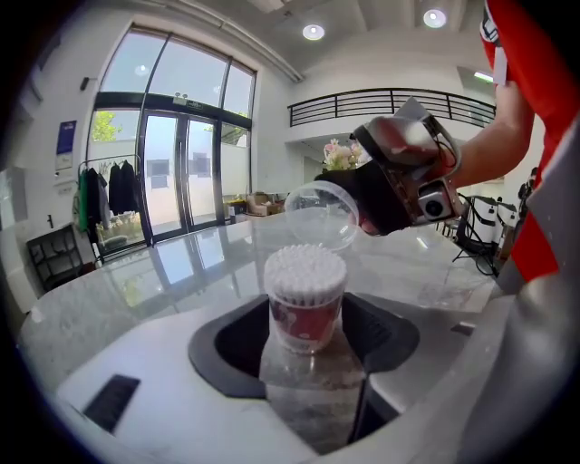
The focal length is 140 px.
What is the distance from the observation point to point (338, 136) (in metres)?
3.04

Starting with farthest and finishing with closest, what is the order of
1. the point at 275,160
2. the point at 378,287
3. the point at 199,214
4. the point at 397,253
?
the point at 275,160
the point at 199,214
the point at 397,253
the point at 378,287

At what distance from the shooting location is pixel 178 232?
201.8cm

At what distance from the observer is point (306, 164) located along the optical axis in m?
4.80

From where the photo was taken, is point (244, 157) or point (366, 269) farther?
point (244, 157)

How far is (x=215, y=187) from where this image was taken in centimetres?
247.6

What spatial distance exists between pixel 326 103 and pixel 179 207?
419.5 centimetres

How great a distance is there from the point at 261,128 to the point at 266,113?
1.566ft

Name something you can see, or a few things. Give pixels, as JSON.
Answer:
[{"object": "cotton swab container", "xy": [307, 307]}, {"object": "clear lid", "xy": [321, 213]}]

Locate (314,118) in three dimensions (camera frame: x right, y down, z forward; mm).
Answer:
(457, -3037, 3134)

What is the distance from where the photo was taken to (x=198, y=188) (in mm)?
2214

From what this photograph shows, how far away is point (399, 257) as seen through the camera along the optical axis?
1.025 feet

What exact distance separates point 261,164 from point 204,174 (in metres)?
1.37

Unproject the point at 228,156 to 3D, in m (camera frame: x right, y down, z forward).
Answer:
(-1.512, -1.588, 2.596)

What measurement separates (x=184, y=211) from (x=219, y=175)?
100.7cm

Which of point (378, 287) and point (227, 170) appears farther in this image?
point (227, 170)

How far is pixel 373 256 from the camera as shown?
1.081 ft

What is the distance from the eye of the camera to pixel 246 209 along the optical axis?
9.710 feet
